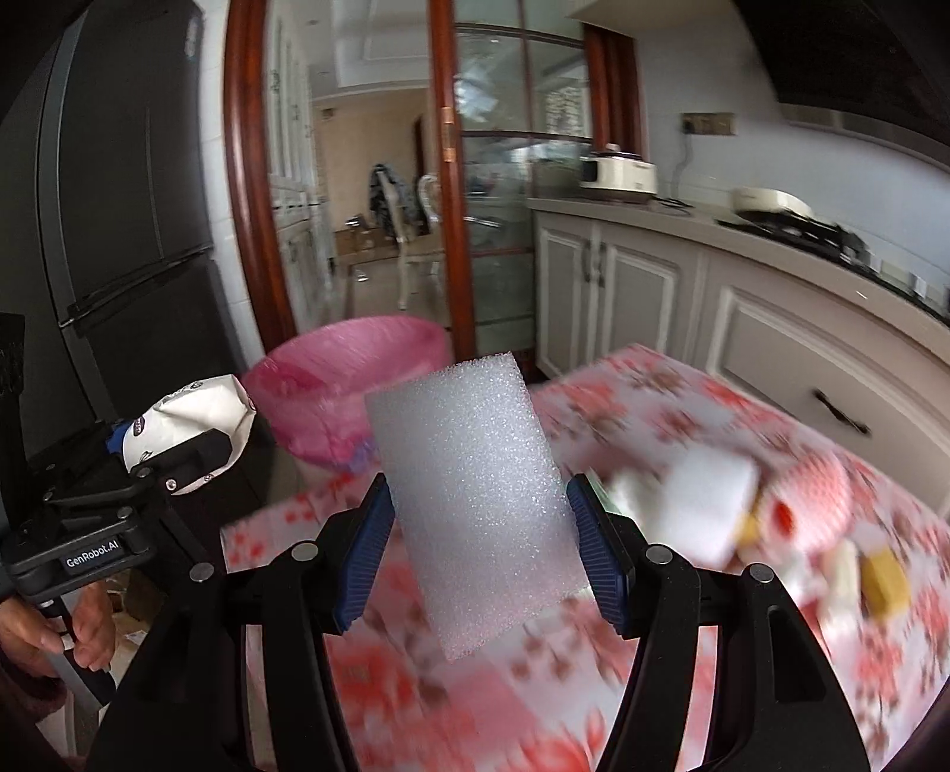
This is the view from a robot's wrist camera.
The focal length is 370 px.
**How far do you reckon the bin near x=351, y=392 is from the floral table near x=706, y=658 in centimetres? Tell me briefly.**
~36.0 cm

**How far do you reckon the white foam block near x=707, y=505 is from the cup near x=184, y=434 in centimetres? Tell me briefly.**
~29.3 cm

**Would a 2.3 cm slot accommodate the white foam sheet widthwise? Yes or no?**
no

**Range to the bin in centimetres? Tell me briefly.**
32.2 cm or so.

